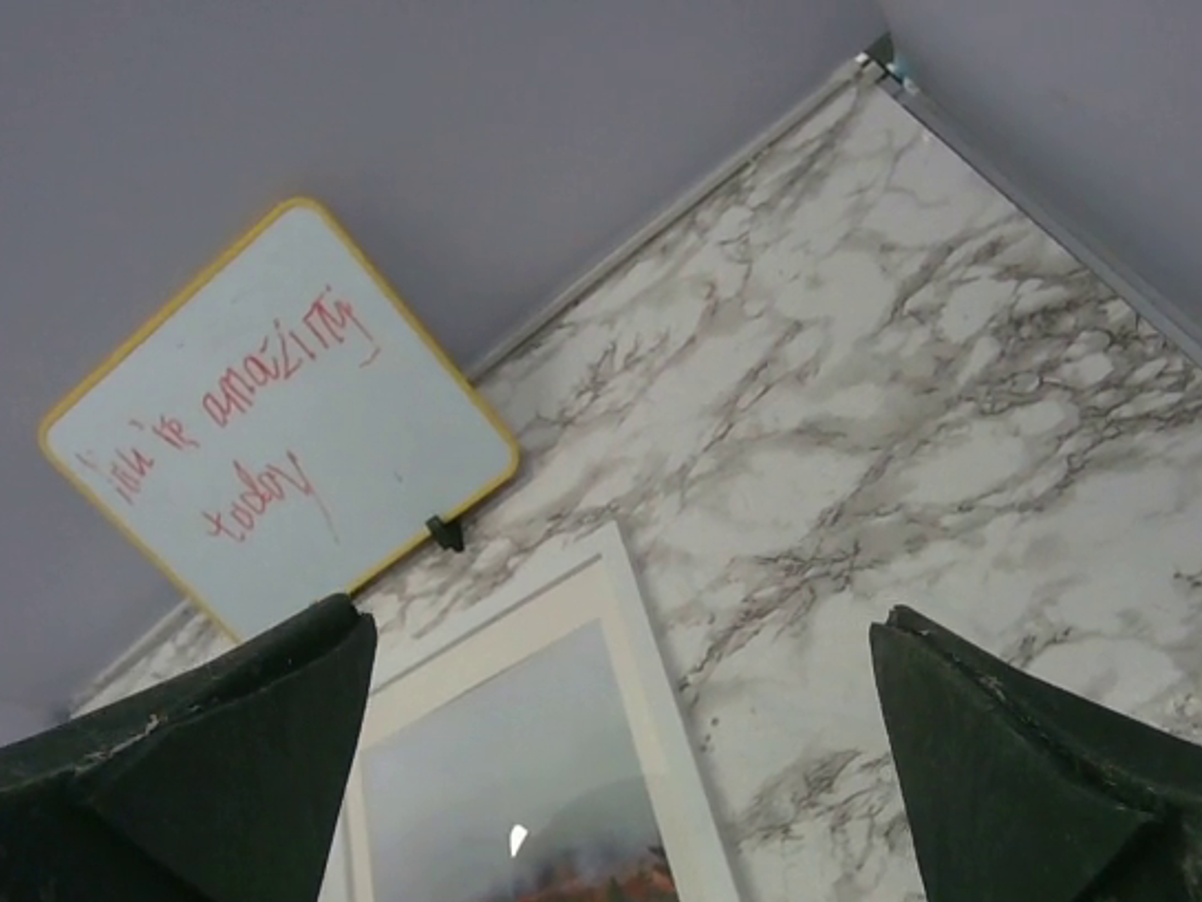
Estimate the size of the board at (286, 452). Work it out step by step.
Physical size: about 28.2 cm
Edges: (166, 308), (383, 569)
Size in pixels = sqrt((383 - 166)^2 + (569 - 308)^2) = 339 px
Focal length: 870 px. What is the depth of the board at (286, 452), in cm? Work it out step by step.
Depth = focal length * physical size / size in pixels = 870 * 28.2 / 339 = 72.4 cm
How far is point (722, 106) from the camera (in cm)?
77.0
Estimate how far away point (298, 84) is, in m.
0.637
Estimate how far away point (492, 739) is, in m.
0.678
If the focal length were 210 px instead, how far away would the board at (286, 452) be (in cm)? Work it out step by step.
Depth = focal length * physical size / size in pixels = 210 * 28.2 / 339 = 17.5 cm
